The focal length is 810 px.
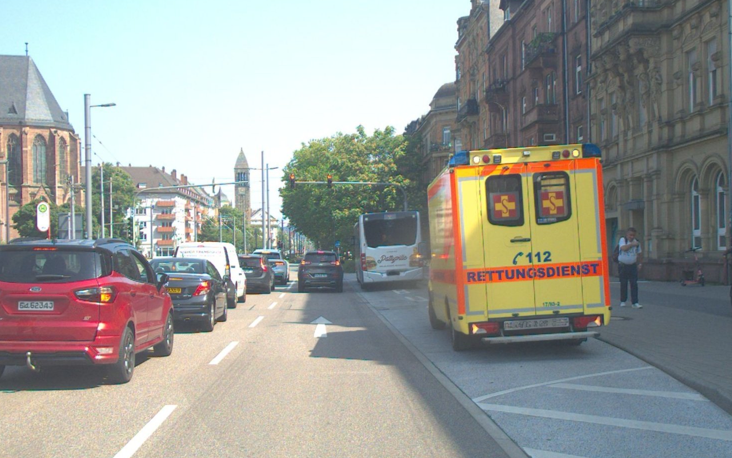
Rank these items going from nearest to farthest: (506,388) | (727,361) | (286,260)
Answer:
(506,388) < (727,361) < (286,260)

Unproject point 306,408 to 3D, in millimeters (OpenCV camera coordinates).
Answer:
(-573, 1650, 7751)

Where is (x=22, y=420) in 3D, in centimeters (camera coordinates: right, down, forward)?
(-306, 162, 707)

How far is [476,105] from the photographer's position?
65975mm

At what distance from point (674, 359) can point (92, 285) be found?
690 centimetres

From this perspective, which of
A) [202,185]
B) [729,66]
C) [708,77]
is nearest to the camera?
[729,66]

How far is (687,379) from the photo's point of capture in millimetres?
8560

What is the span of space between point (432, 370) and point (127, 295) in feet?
13.2

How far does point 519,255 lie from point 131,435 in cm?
617

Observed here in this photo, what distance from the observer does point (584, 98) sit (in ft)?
133

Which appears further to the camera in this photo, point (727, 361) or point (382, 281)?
point (382, 281)

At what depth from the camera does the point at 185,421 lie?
23.3 feet

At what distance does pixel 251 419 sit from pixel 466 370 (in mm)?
4100

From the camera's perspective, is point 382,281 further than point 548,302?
Yes

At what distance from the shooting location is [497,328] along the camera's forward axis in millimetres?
11119

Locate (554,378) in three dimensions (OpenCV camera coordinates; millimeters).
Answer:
(2167, 1637, 9326)

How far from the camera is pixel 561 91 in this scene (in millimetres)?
43369

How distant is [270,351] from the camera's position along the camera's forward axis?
1243cm

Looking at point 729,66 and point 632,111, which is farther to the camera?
point 632,111

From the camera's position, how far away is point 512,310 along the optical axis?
11068 millimetres

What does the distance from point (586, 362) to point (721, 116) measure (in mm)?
19289

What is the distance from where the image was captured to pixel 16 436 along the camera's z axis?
643 cm

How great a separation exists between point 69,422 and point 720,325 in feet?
37.9
